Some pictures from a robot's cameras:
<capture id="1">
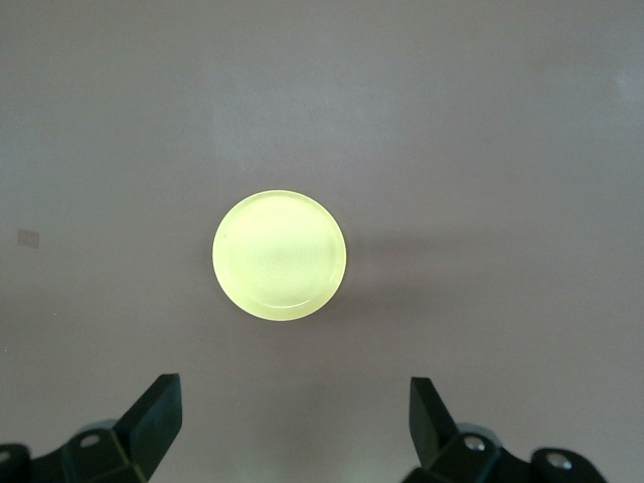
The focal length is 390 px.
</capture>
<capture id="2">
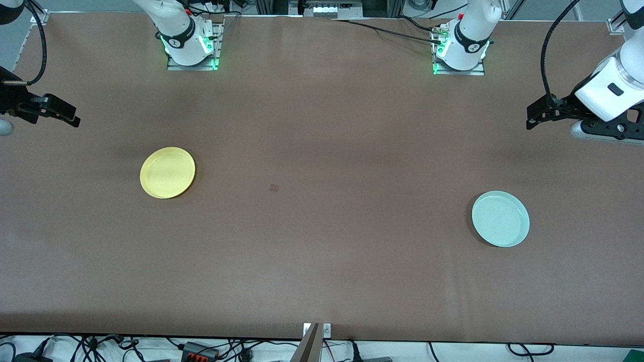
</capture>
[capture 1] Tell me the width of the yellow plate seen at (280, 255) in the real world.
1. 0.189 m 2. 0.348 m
1
